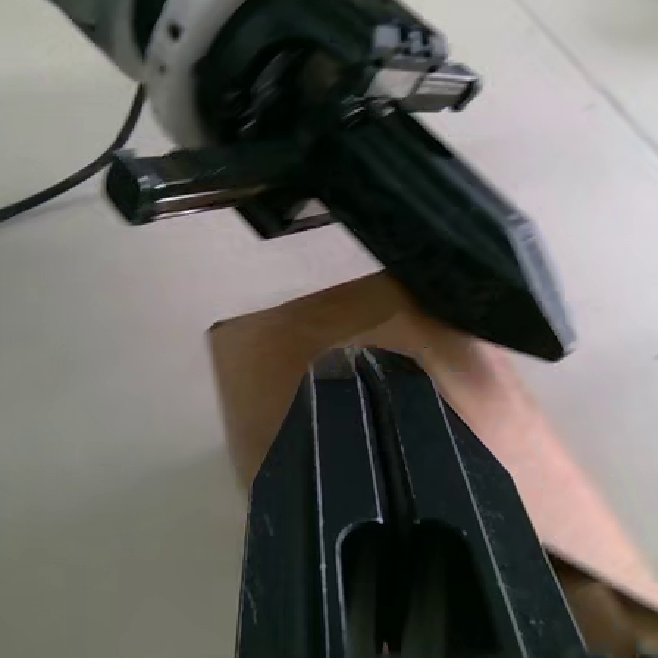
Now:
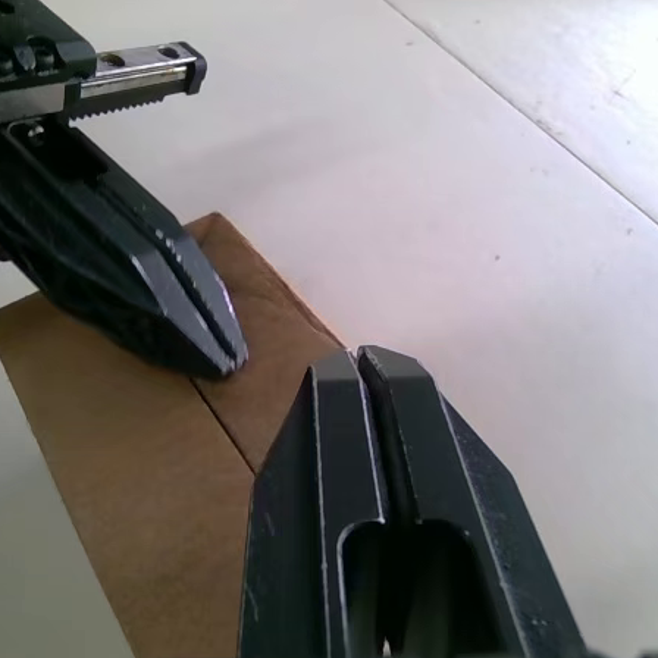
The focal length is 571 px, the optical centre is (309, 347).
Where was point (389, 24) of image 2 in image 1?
[568, 88]
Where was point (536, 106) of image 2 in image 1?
out of view
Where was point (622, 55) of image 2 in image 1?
out of view
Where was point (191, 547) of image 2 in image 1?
hidden
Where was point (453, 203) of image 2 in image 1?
[617, 291]
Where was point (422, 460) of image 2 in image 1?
on the gripper
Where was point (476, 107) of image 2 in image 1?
[651, 193]
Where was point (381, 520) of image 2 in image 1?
on the gripper
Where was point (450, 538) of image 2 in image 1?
on the gripper
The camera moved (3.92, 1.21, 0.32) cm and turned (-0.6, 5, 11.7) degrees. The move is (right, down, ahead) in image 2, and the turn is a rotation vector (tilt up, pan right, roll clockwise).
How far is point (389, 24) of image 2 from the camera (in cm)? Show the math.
In image 1: (568, 88)
Lens distortion: too large to triangulate
Depth by eye ≈ 32.3 cm
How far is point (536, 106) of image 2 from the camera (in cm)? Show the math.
In image 1: out of view, so can't triangulate
Depth by eye ≈ 28.1 cm
